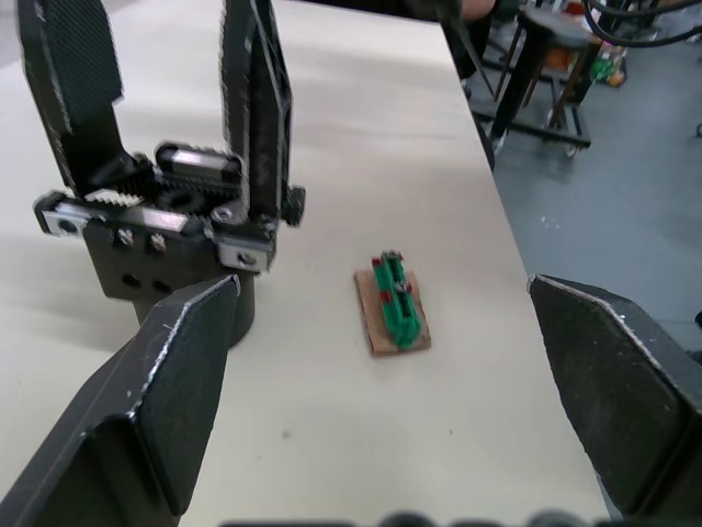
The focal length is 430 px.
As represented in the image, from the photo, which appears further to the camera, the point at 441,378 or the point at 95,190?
the point at 441,378

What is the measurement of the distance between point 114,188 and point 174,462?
0.11 meters

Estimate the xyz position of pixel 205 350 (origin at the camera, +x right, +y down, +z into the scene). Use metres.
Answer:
(-0.027, 0.017, 0.080)

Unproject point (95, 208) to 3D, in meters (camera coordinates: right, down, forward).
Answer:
(-0.079, -0.016, 0.135)

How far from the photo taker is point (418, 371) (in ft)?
0.59

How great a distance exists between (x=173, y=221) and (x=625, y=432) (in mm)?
122

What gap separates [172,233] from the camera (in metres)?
0.13

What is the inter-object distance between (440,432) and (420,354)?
35 millimetres

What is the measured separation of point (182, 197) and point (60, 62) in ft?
0.17

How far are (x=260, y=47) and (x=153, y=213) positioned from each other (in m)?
0.06

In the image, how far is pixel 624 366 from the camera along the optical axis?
0.223 feet

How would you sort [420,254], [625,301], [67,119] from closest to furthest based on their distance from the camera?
[625,301] → [67,119] → [420,254]

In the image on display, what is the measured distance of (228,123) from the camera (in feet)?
0.39

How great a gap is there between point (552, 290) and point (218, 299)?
0.07 meters

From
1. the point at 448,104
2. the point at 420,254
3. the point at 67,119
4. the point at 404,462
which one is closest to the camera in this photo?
the point at 67,119

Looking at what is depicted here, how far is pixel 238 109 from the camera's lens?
0.12 meters

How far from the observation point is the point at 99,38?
12.5 cm

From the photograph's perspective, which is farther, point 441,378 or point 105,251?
point 441,378

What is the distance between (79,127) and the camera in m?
0.13

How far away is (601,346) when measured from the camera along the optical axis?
0.07m

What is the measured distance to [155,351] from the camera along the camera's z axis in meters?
0.07

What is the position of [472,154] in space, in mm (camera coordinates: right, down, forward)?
(94, -81, 337)

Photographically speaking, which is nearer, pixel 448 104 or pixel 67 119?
pixel 67 119
